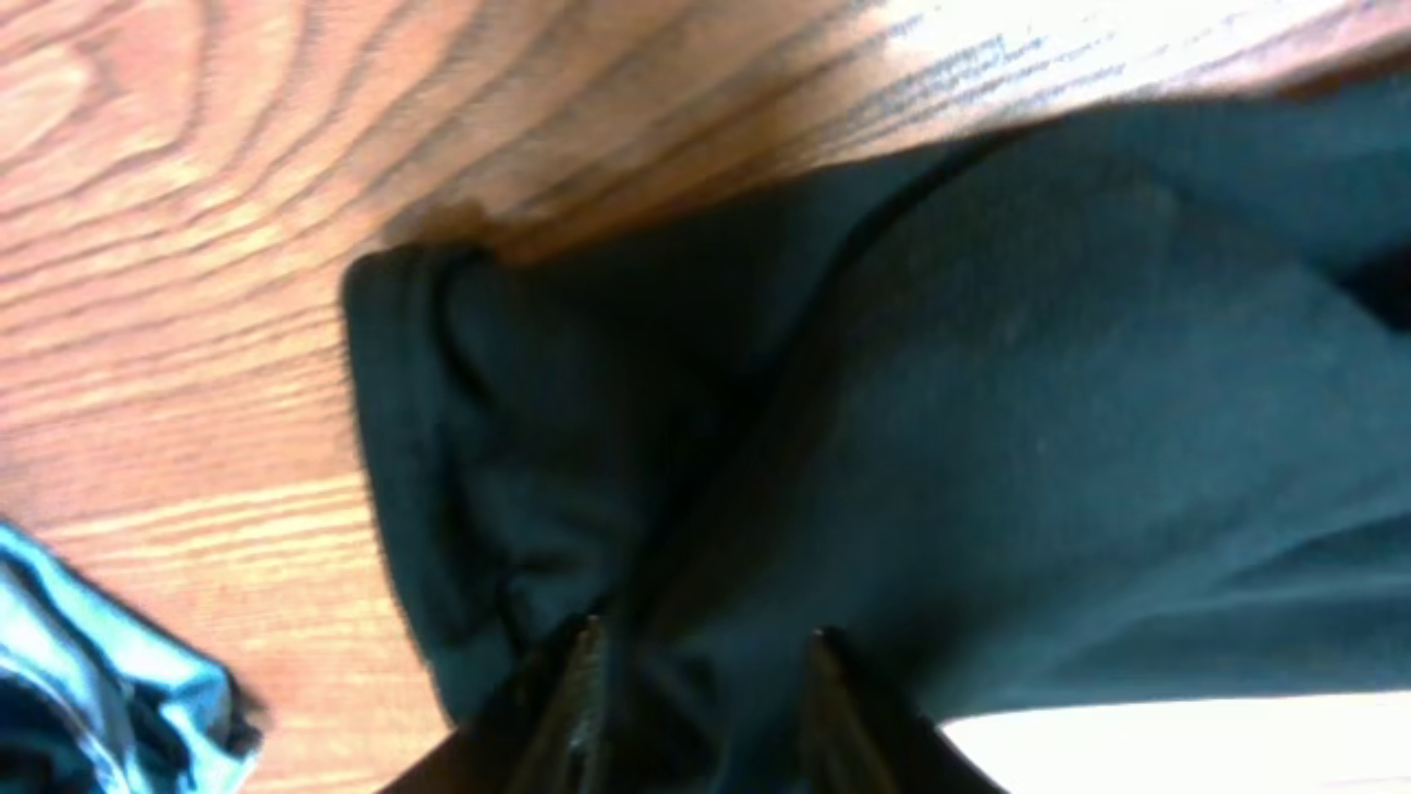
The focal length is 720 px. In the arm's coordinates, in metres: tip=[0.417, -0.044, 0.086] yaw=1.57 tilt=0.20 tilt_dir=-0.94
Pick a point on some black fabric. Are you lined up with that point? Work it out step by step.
Black fabric: pixel (962, 404)
Going straight down, the gripper lands at: (754, 399)
Error right in the image ≈ 0.036 m
Error up in the image ≈ 0.016 m
Image right, in the arm's axes = (cos(yaw), sin(yaw)) = (cos(1.57), sin(1.57)) = (0.001, 1.000)
Image up, in the arm's axes = (-sin(yaw), cos(yaw)) = (-1.000, 0.001)
Move = error right · image right + error up · image up = 0.036 · (0.001, 1.000) + 0.016 · (-1.000, 0.001) = (-0.016, 0.036) m
Goal = tip + move = (0.417, -0.044) + (-0.016, 0.036) = (0.401, -0.008) m
Distance to move = √((-0.016)² + 0.036²) = 0.039 m
Lined up (within 0.02 m)? 0.039 ≥ 0.02, so no
